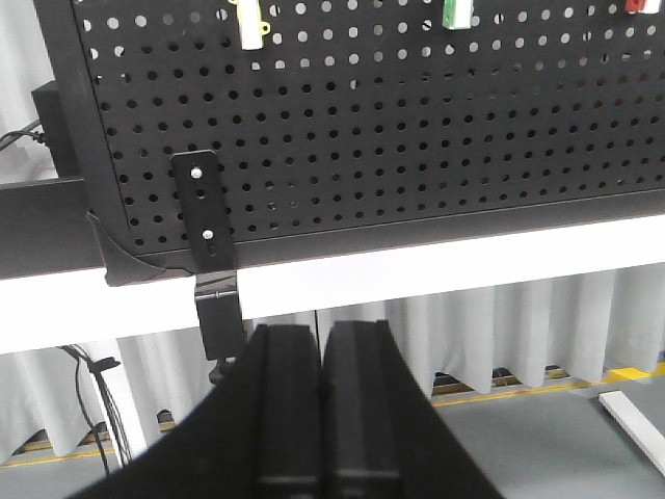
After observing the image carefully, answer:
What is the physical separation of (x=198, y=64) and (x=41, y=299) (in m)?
0.207

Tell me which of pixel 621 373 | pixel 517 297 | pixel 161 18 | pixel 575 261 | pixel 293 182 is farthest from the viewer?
pixel 621 373

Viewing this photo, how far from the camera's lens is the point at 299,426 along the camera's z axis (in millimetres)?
80

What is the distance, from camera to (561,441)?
1.246m

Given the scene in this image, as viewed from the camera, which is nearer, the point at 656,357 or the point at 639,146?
the point at 639,146

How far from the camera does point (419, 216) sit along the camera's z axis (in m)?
0.382

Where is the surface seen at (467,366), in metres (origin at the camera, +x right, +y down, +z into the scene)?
(0.389, 0.371, 1.362)

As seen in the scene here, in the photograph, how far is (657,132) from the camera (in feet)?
1.249

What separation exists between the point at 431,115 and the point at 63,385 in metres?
1.233

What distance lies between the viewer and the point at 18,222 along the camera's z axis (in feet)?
1.230

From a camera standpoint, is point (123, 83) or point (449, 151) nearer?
point (123, 83)

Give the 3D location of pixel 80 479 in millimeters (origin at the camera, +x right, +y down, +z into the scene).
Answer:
(-575, 606, 1232)

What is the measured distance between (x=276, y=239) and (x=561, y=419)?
4.032 feet

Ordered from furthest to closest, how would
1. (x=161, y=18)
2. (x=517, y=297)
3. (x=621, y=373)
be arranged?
(x=621, y=373), (x=517, y=297), (x=161, y=18)

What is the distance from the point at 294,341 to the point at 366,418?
2.9 centimetres

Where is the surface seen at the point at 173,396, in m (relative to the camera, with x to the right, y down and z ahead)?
(-0.367, 0.423, 1.279)

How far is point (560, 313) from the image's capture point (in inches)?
53.52

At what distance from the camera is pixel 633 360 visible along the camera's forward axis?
1.438m

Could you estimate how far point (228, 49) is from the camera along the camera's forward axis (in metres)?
0.317

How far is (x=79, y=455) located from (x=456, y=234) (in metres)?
1.287

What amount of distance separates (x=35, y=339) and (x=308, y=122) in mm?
239

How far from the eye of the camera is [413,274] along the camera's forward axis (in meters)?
0.379

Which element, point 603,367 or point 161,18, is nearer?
point 161,18
